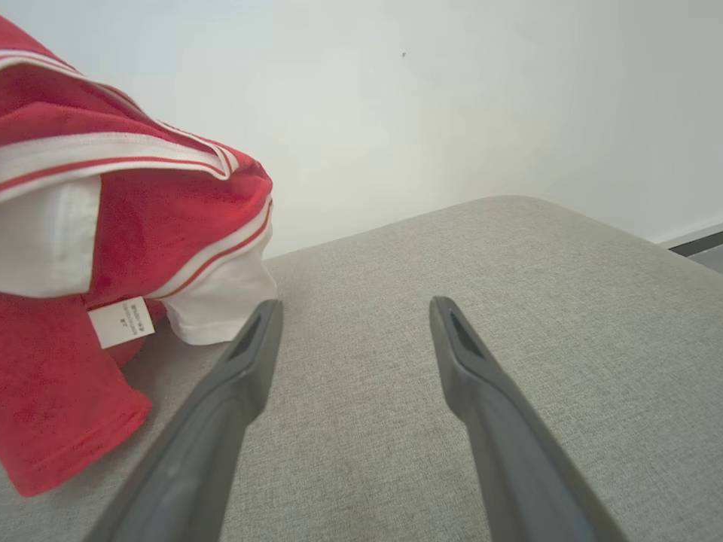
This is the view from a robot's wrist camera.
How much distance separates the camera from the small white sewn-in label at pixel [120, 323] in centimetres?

The depth is 23.7 centimetres.

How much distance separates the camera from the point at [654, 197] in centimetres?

The depth is 76.7 centimetres.

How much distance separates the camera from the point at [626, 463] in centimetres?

The depth is 17.1 centimetres.

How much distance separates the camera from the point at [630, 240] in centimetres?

The depth is 36.4 centimetres.

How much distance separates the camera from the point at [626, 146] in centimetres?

The depth is 71.4 centimetres.

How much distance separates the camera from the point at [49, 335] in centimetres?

The depth is 20.7 centimetres.

